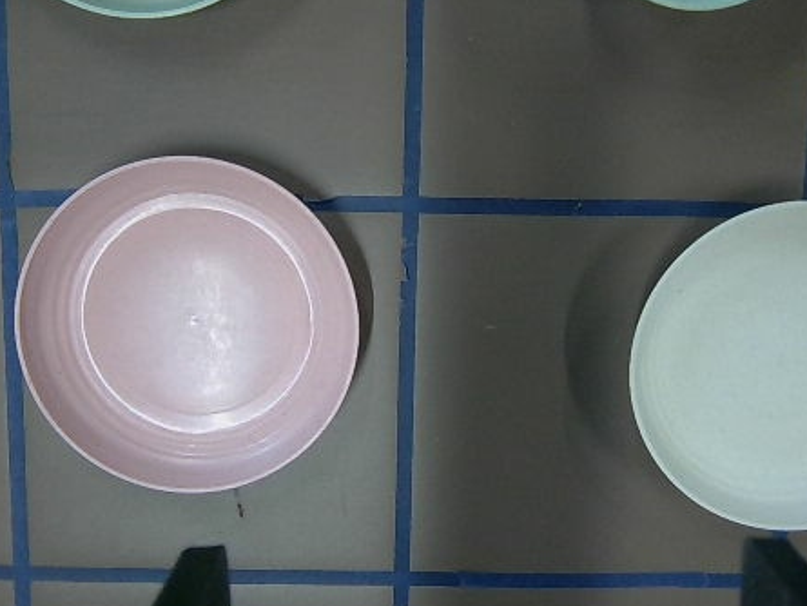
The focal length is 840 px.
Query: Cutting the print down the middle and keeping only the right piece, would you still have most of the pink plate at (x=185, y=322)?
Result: no
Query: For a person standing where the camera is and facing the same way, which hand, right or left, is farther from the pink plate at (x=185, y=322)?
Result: right
